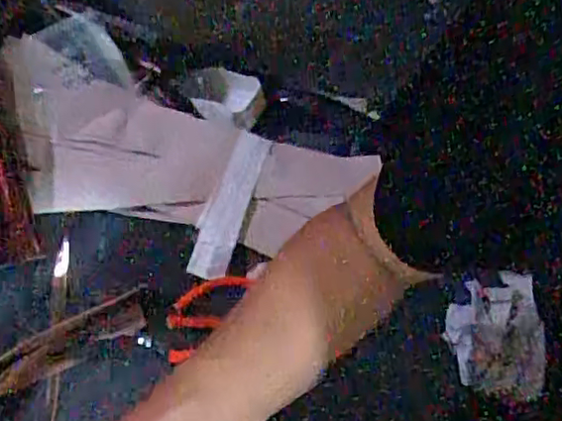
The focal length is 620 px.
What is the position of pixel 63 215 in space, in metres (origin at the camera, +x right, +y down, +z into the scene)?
(-0.225, 0.005, 0.623)

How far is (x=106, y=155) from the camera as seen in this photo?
26.07 inches

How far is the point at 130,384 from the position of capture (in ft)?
1.824

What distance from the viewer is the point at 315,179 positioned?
667 millimetres

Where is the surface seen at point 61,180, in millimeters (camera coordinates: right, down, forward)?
(-233, -32, 640)

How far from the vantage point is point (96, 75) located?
0.694 meters

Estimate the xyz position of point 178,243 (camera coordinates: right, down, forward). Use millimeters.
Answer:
(-104, 33, 624)

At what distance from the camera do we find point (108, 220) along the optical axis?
0.628m

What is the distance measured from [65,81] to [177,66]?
0.129 m

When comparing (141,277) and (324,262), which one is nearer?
(324,262)

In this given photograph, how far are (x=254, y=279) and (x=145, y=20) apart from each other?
310 millimetres

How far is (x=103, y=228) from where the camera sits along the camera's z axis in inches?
24.46

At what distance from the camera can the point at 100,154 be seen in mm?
661

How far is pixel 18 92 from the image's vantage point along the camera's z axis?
2.123 ft

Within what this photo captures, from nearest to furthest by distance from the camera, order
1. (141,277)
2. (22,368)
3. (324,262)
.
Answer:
(324,262)
(22,368)
(141,277)

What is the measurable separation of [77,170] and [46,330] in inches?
6.99

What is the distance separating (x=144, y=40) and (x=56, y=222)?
0.772 feet

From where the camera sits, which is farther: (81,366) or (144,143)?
(144,143)

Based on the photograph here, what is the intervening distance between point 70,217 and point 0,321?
127mm

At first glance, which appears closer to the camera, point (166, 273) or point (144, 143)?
point (166, 273)

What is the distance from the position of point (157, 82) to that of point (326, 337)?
44.3 centimetres

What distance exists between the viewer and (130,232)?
622 millimetres

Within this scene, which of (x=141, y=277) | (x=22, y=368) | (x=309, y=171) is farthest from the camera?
(x=309, y=171)
